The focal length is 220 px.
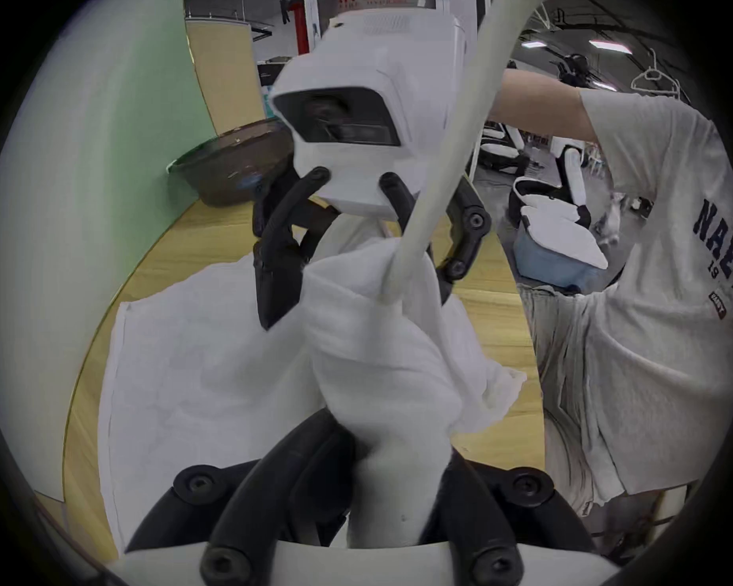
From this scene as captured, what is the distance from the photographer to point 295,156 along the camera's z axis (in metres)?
0.109

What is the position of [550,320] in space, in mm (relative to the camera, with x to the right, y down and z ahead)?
(354, 52, 339)

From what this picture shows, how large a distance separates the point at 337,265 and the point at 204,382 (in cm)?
22.5

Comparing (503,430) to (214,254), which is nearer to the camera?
(503,430)

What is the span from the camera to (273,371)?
20.2 cm

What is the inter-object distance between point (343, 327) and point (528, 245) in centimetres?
143.2

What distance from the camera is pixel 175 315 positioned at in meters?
0.244

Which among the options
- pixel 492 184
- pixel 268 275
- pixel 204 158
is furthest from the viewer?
pixel 492 184

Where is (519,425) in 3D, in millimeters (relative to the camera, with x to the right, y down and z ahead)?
(153, 132, 166)

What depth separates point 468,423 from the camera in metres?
0.166

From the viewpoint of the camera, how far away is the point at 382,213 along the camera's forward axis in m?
0.110

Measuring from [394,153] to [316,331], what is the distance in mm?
89

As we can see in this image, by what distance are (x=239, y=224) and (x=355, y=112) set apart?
42.4 cm

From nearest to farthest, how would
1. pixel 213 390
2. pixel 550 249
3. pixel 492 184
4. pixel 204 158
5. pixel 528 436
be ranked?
pixel 528 436
pixel 213 390
pixel 204 158
pixel 550 249
pixel 492 184

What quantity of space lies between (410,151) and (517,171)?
321.5 cm

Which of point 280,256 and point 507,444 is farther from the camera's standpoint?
point 507,444

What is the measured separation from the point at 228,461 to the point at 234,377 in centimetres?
8.8

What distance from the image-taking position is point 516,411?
176 millimetres

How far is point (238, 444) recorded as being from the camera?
0.158 meters

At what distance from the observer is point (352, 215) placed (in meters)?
0.120

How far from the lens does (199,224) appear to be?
427 millimetres

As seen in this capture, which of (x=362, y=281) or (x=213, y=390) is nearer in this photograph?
(x=362, y=281)

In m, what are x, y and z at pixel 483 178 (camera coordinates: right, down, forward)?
(1.363, -1.335, 2.189)
